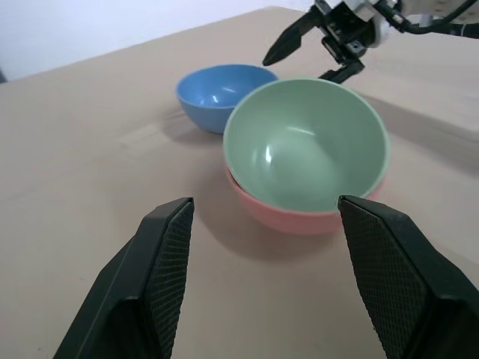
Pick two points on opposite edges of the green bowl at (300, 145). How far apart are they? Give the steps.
True size: about 12.3 cm
Edge pixels: (224, 145), (388, 145)
Size in pixels = 388 - 224 = 164 px
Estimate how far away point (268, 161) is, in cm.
26.3
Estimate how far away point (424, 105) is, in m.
0.366
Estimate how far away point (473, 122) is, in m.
0.333
